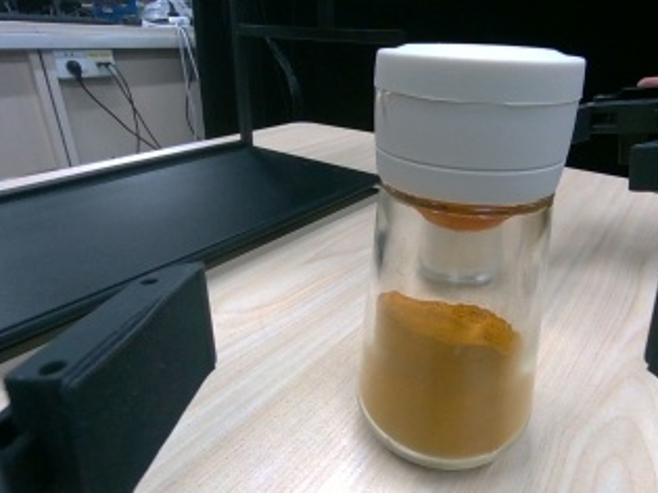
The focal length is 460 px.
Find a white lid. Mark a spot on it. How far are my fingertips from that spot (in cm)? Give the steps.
Where the fingertips would meet: pixel (431, 273), depth ≈ 11.4 cm
White lid: pixel (477, 101), depth ≈ 10.5 cm
Ahead = object depth - fingertip depth = 10.5 - 11.4 = -0.9 cm
Right of the fingertips ≈ 1.0 cm
Down from the fingertips ≈ -4.0 cm
Distance = sqrt(ahead^2 + right^2 + down^2) = sqrt((-0.9)^2 + 1.0^2 + (-4.0)^2) = 4.2 cm
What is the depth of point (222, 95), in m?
1.305
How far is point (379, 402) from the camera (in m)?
0.156
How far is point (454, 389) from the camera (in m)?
0.141
